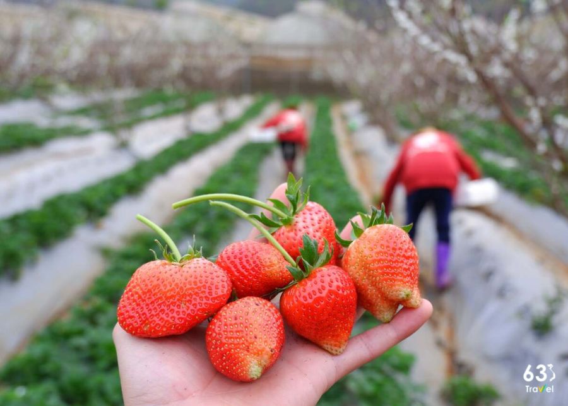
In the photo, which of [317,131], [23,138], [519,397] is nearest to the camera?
[519,397]

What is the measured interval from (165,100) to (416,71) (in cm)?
1480

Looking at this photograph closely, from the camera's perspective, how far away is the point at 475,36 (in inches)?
108

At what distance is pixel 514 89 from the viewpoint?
3.63m

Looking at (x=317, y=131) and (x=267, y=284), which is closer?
(x=267, y=284)

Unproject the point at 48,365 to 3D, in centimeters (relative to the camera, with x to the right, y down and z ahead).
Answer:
(-168, 116, 328)

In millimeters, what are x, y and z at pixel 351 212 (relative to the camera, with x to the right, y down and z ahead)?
(898, 125, 6082)

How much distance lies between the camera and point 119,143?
10383 mm

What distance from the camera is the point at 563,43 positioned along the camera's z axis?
2.76m

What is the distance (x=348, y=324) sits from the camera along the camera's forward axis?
150 cm

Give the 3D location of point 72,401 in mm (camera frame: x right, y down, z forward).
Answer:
(-1417, 1334, 3084)

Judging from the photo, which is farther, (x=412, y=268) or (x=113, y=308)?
(x=113, y=308)

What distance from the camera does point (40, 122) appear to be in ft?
43.0

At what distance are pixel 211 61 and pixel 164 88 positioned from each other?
630cm

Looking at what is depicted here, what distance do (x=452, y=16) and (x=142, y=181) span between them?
20.0ft

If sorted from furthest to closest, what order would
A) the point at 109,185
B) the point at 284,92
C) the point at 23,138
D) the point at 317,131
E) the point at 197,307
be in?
the point at 284,92 > the point at 317,131 > the point at 23,138 > the point at 109,185 > the point at 197,307

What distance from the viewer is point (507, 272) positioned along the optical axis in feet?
14.6

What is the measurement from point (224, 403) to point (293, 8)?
5858 cm

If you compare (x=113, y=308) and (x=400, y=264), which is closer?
(x=400, y=264)

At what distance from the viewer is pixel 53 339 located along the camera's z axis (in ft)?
12.2

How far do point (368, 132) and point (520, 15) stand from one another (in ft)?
38.8

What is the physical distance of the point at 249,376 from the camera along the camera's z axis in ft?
4.37

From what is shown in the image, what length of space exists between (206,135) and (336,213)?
7316 mm
